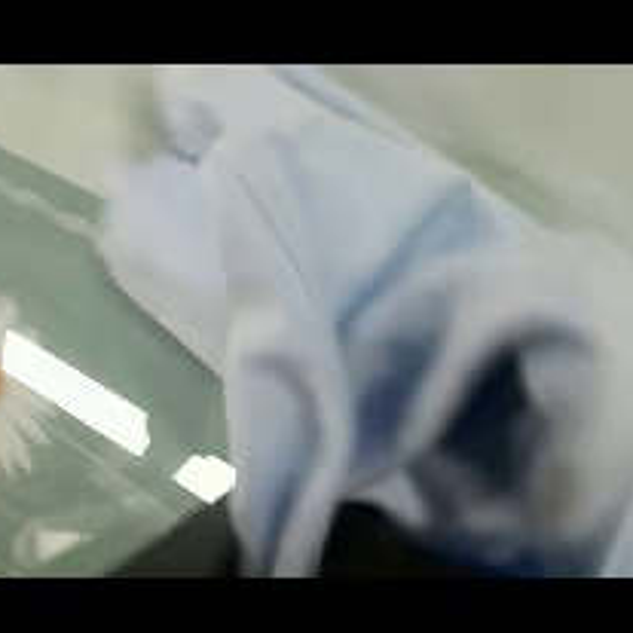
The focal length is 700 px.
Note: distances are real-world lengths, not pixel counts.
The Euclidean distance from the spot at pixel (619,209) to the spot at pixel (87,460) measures thirty centimetres.
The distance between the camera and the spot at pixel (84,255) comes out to thirty-seven centimetres.
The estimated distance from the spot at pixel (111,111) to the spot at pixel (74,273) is nine centimetres.
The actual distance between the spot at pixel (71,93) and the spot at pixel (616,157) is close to twenty-five centimetres.
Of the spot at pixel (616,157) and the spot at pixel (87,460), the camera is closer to the spot at pixel (616,157).
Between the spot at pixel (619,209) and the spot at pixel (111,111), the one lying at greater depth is the spot at pixel (111,111).
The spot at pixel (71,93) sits thirty-five centimetres from the camera.
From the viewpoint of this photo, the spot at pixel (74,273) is thirty-seven centimetres away.
